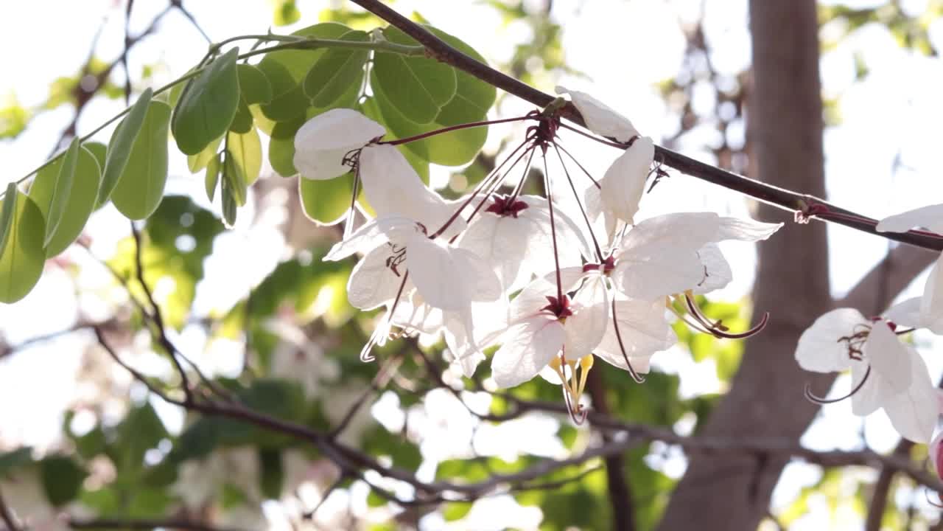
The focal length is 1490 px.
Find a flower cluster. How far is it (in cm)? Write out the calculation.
Location: (524, 251)
Endpoints: (302, 175), (762, 323)
Size in the image = sqrt((762 - 302)^2 + (323 - 175)^2) = 483 px
Real size: about 14.7 cm
Depth = focal length * real size / size in the image = 1490 * 14.7 / 483 = 45.3 cm
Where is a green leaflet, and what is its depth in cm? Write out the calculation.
Location: (145, 167)
Endpoints: (131, 218), (162, 102)
Size in the image = sqrt((162 - 131)^2 + (218 - 102)^2) = 120 px
Real size: about 3.8 cm
Depth = focal length * real size / size in the image = 1490 * 3.8 / 120 = 47.2 cm
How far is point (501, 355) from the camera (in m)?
0.46
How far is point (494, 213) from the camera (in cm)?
46.7
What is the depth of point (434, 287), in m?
0.43
